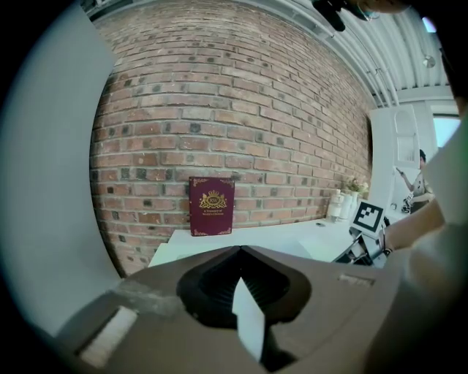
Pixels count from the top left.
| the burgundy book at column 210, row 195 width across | 15.3 cm |
